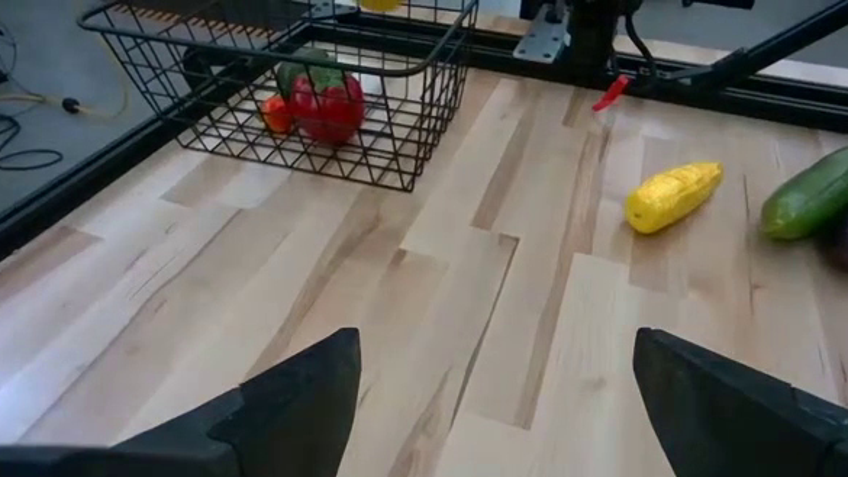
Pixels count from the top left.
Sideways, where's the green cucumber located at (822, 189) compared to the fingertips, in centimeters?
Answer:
Looks like 28.3 cm right.
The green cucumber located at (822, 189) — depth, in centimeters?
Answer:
Estimated at 37.5 cm.
